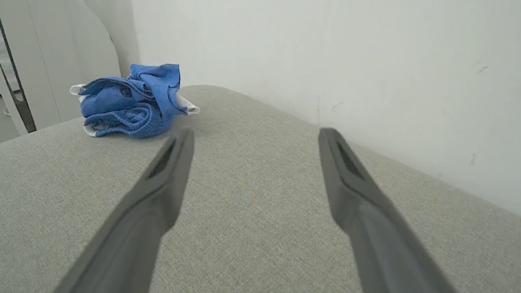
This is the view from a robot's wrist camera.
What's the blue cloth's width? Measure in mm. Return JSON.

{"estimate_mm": 83}

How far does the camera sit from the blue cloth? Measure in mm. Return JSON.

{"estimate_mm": 435}

